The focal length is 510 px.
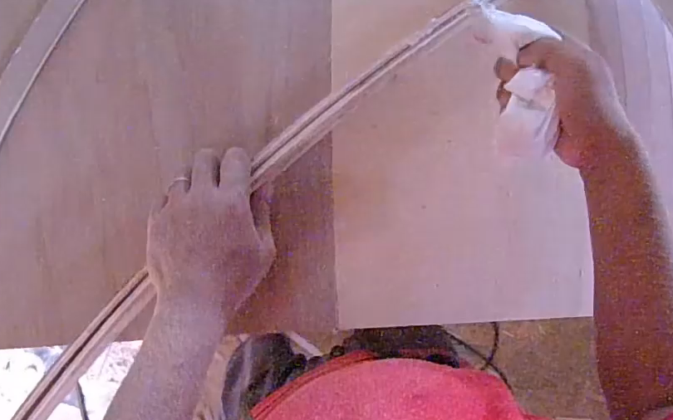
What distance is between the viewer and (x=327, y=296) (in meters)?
0.47

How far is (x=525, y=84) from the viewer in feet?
1.24

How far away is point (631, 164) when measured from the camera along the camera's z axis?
0.34 metres

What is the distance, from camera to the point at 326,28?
0.48m

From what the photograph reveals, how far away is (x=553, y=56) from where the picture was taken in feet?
1.19

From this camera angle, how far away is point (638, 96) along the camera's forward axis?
0.49 m

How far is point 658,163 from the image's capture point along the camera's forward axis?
0.49 m

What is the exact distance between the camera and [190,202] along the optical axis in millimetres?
402
